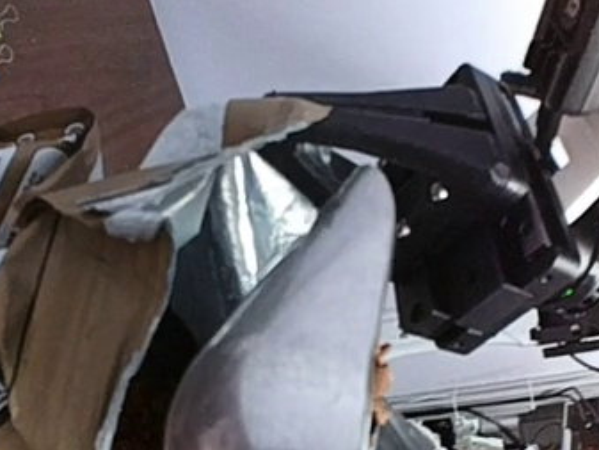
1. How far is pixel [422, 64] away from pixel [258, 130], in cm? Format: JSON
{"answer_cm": 55.9}
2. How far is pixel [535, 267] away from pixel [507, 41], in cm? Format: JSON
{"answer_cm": 54.8}
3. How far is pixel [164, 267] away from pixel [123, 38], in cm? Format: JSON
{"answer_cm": 54.7}
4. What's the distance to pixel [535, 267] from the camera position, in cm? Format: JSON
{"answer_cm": 18.1}
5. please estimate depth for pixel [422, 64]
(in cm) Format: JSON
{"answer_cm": 68.5}
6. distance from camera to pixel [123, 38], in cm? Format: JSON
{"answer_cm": 60.0}
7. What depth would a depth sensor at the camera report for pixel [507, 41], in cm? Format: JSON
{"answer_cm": 65.1}
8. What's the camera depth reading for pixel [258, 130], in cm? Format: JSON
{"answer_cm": 17.3}
